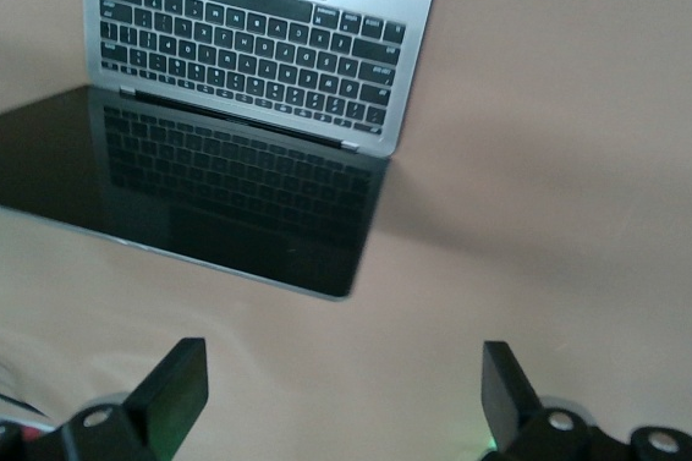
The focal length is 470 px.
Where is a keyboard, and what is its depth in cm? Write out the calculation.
Position in the image: (198, 33)
Edge pixels: (100, 11), (393, 80)
Size in pixels = √((393 − 100)² + (80 − 11)²) = 301 px
Actual size ≈ 27.3 cm
Distance = focal length × actual size ÷ size in pixels = 470 × 27.3 ÷ 301 = 42.6 cm
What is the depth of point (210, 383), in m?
0.590
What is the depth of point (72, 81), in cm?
46.0
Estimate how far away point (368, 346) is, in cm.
54.2
